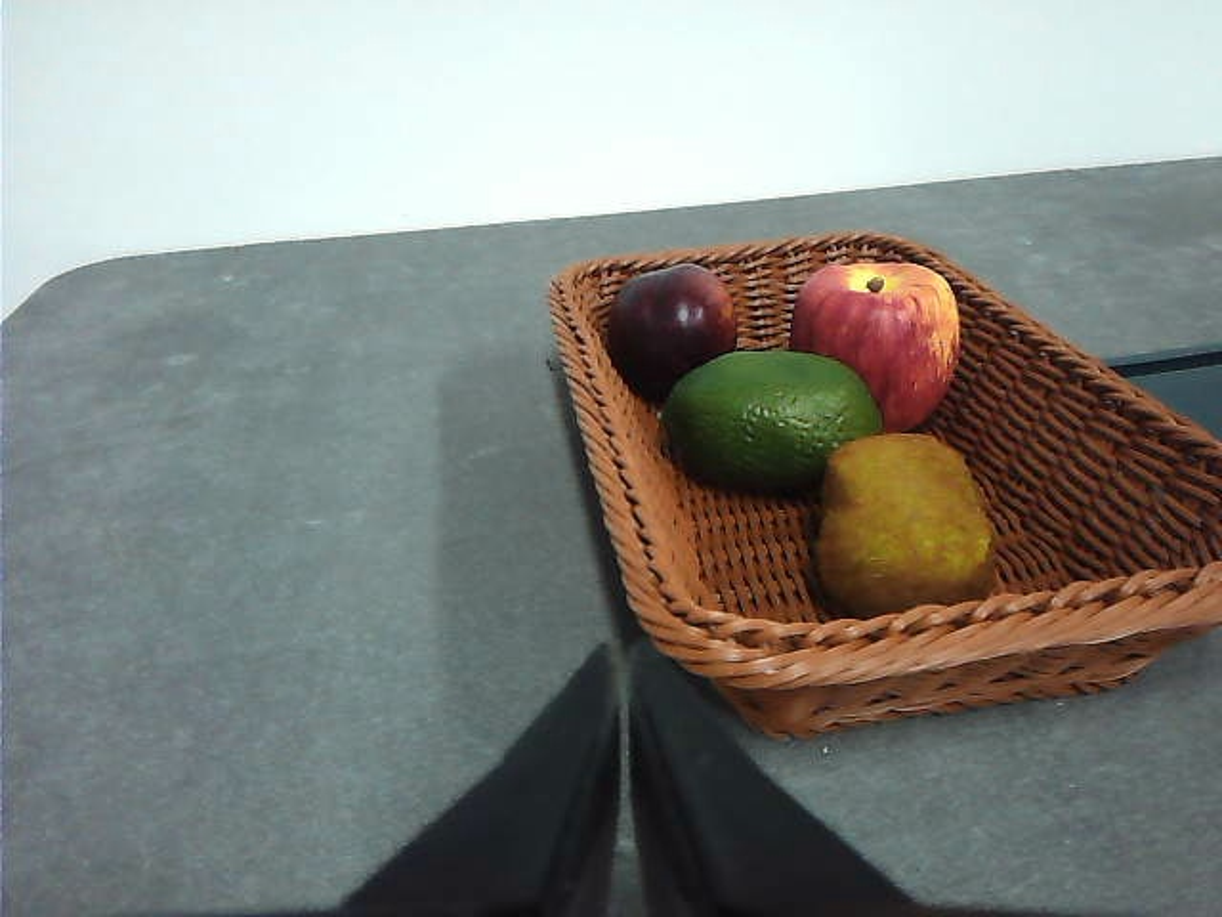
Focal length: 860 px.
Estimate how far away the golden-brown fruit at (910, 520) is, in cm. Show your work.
Actual size: about 5.1 cm
Opposite edges: (818, 532), (986, 511)
Size in the image = sqrt((986 - 818)^2 + (532 - 511)^2) = 169 px
Distance = focal length * actual size / size in the image = 860 * 5.1 / 169 = 26.0 cm
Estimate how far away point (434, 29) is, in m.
0.618
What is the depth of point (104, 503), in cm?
37.9
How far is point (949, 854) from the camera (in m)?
0.228
